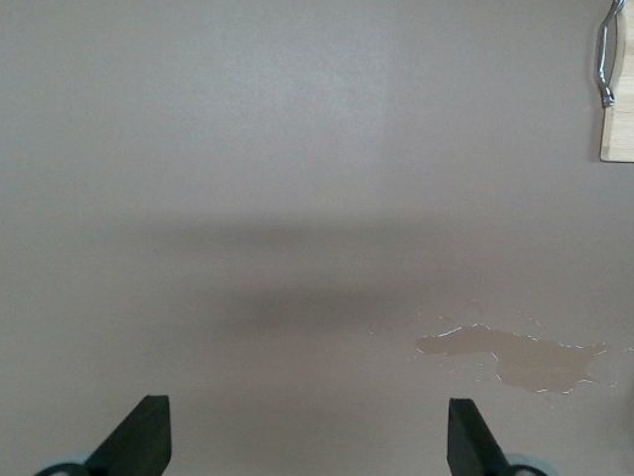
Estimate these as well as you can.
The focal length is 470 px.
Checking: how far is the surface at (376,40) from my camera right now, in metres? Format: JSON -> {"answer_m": 0.489}
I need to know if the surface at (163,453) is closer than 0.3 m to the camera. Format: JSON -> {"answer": true}
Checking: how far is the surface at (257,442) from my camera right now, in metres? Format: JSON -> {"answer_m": 0.575}
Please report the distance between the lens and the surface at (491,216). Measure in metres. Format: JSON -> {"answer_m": 0.530}
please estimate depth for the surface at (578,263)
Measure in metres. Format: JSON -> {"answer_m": 0.544}
